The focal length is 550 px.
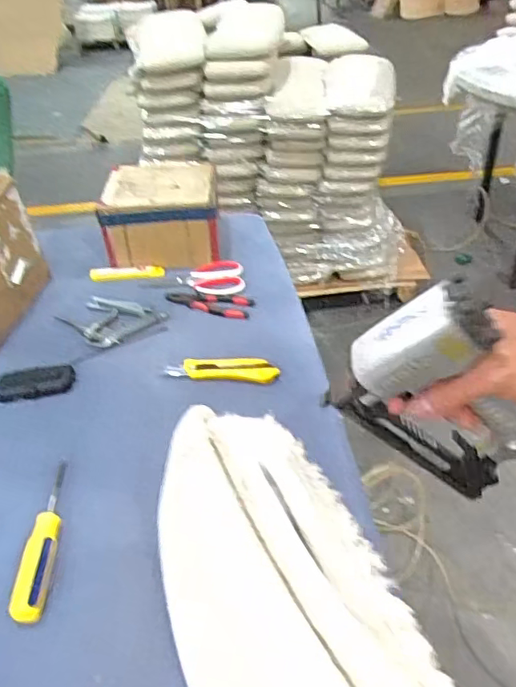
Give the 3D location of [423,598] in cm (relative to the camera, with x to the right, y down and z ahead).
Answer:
(38.7, 59.6, 127.6)

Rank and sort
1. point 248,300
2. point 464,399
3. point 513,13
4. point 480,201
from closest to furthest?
point 464,399, point 248,300, point 513,13, point 480,201

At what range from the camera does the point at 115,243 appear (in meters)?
1.034

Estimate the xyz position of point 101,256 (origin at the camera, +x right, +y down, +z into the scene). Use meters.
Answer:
(-0.312, -0.173, 1.087)

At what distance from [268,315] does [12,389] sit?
16.64 inches

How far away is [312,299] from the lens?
90.07 inches

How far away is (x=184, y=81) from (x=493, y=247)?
1.579m

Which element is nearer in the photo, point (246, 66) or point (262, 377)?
point (262, 377)

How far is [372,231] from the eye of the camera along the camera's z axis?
206.0cm

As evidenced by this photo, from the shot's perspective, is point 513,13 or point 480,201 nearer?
point 513,13

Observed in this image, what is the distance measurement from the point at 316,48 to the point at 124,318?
181.8cm

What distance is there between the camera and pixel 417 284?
87.29 inches

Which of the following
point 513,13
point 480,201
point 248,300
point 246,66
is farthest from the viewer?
point 480,201

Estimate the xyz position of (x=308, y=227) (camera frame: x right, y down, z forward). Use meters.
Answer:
(0.189, -0.430, 2.028)

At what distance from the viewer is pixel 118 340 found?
2.911ft

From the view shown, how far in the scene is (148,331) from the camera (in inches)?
35.78

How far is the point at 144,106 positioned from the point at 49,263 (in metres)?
0.950

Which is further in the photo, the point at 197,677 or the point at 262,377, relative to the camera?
the point at 262,377

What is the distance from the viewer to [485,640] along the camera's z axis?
1.189 meters

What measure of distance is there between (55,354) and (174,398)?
23.0 cm

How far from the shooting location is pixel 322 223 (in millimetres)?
2019

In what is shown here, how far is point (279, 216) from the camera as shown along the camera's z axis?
199.3 centimetres

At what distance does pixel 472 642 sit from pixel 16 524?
40.62 inches
